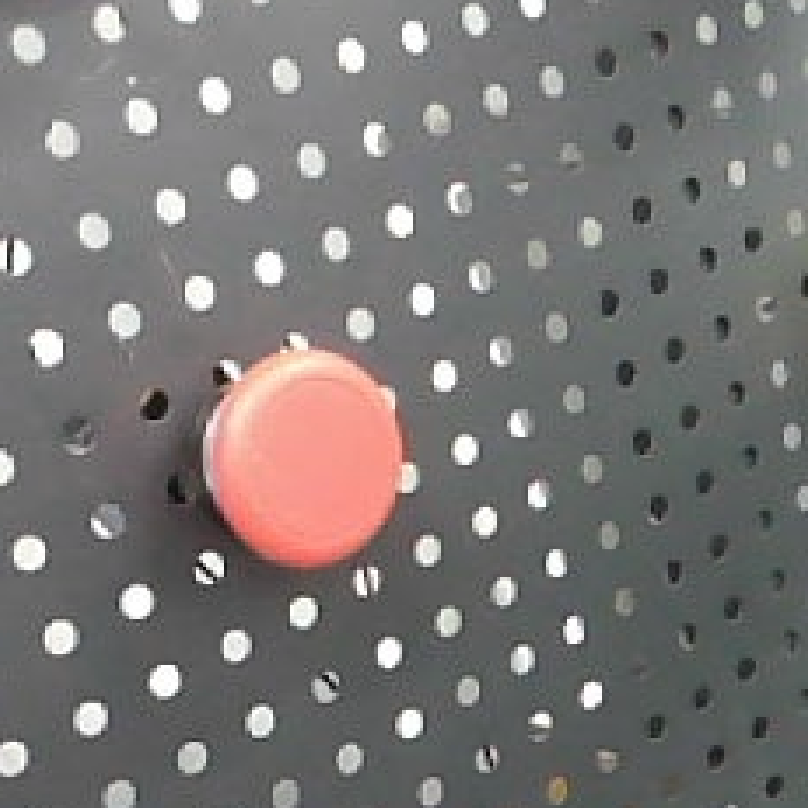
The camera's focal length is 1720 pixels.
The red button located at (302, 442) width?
~3.8 cm
